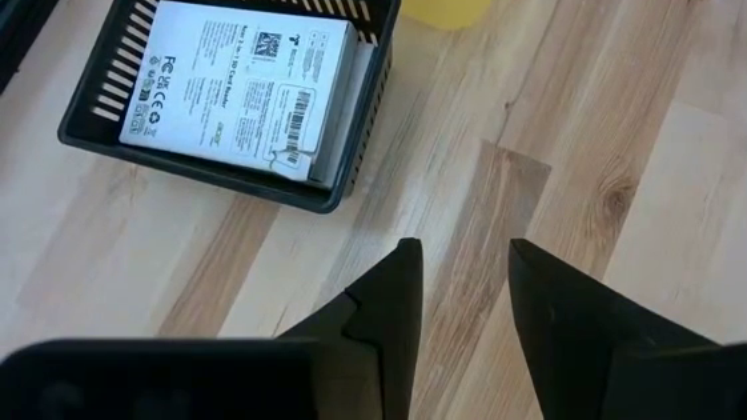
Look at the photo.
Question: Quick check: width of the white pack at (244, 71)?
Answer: ~8.2 centimeters.

